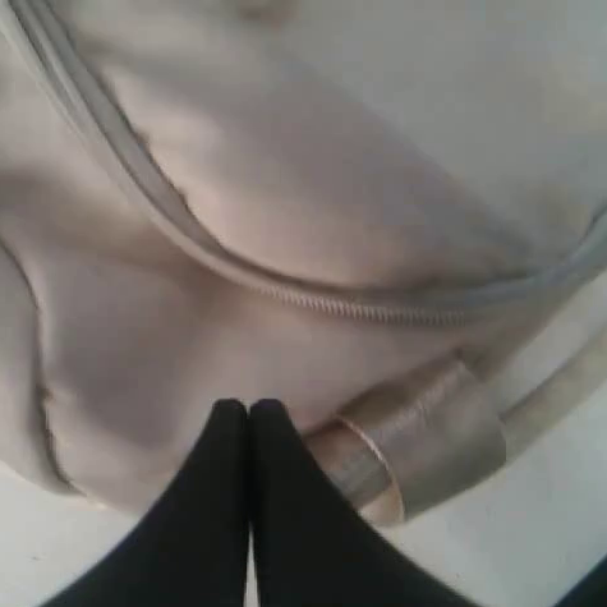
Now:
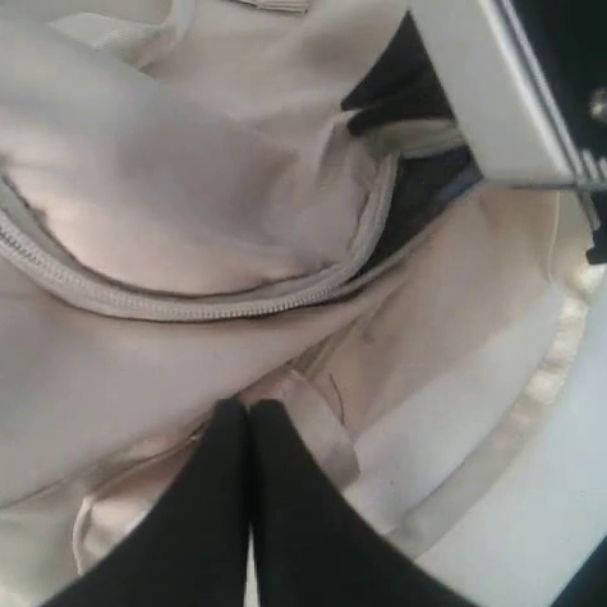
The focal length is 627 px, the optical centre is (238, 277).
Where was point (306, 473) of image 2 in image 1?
on the gripper
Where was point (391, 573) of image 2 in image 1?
on the gripper
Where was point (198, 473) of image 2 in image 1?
on the gripper
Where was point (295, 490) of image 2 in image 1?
on the gripper
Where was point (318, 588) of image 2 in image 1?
on the gripper
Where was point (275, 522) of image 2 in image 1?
on the gripper
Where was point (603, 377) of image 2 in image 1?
out of view
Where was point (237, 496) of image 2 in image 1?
on the gripper
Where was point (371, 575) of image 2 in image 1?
on the gripper
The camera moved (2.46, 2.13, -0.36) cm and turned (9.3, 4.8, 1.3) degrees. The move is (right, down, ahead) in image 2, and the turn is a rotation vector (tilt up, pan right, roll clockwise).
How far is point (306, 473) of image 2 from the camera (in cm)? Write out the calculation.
Match in image 1: it moves with the camera, so can't triangulate
Depth ≈ 8.8 cm
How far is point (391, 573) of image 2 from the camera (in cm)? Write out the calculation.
Match in image 1: it moves with the camera, so can't triangulate
Depth ≈ 6.6 cm
